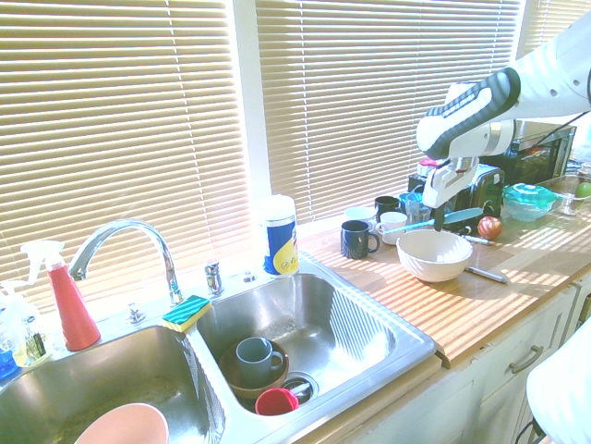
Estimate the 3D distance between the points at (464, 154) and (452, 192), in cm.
17.0
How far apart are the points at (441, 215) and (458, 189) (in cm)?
7.0
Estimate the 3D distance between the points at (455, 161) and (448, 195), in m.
0.08
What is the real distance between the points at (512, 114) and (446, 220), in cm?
41.8
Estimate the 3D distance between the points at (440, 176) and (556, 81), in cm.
32.7
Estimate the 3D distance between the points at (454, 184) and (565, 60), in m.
0.41
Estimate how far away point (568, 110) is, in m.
0.48
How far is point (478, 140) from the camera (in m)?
0.66
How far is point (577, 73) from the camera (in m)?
0.43
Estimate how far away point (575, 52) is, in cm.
42.2
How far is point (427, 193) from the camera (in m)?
0.80
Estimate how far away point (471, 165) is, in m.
0.80
